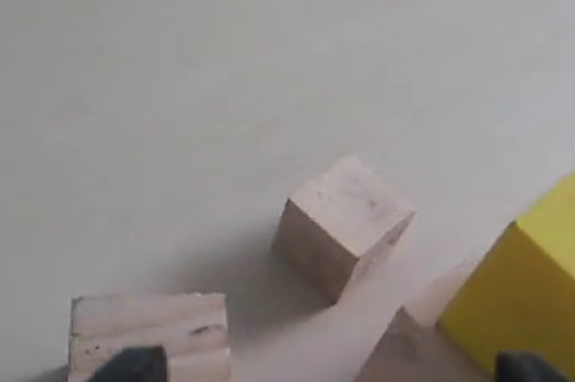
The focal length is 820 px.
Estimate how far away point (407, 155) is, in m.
0.40
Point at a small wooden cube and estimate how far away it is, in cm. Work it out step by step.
Position in the image: (343, 221)
Edge pixels: (299, 270), (380, 179)
Size in pixels = sqrt((380 - 299)**2 + (270 - 179)**2) = 122 px
Physical size ~ 5.0 cm
Distance = focal length * physical size / size in pixels = 820 * 5.0 / 122 = 33.6 cm
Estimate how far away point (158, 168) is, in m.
0.36
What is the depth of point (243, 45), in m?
0.42
